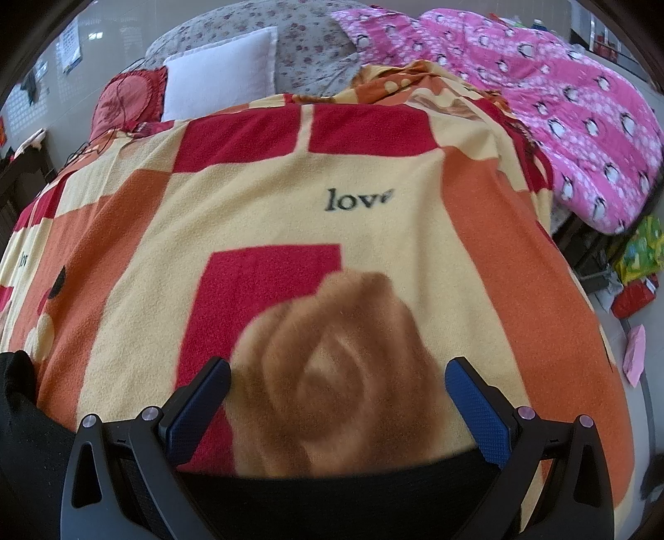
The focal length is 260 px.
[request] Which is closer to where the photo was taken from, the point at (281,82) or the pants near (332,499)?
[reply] pants near (332,499)
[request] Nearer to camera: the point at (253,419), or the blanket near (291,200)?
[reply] point at (253,419)
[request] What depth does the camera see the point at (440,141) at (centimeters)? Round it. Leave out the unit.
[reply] 21
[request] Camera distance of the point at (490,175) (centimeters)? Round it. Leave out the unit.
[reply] 18
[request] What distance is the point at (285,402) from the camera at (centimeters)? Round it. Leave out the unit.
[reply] 10
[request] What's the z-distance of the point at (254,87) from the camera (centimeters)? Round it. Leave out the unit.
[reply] 53
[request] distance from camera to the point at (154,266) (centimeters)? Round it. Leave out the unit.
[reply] 15
